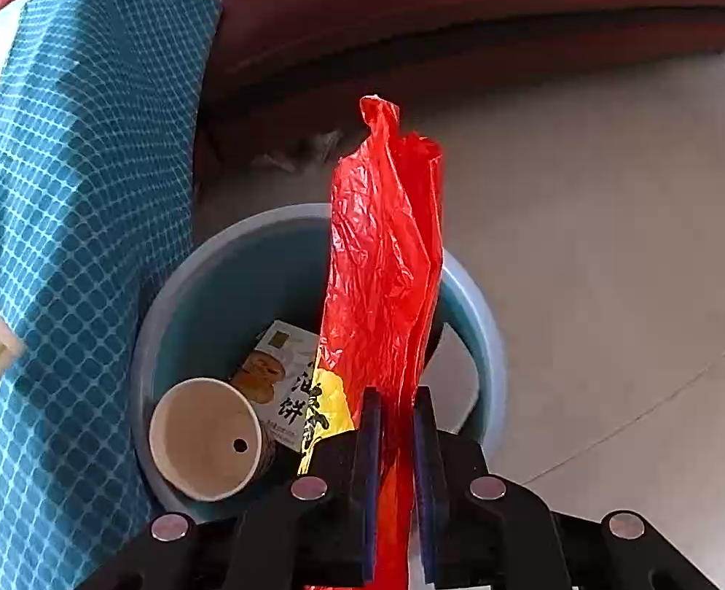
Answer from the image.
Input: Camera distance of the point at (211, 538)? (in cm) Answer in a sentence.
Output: Seen from the camera, the point at (211, 538) lies at a depth of 7.0 cm.
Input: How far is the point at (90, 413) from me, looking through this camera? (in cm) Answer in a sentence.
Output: The estimated depth of the point at (90, 413) from the camera is 19.4 cm.
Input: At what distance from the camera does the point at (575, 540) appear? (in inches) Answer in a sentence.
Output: The point at (575, 540) lies at roughly 2.6 in from the camera.
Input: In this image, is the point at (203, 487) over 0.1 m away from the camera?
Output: Yes
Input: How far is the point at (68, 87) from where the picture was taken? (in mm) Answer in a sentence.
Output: Seen from the camera, the point at (68, 87) lies at a depth of 264 mm.
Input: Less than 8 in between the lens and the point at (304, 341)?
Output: No
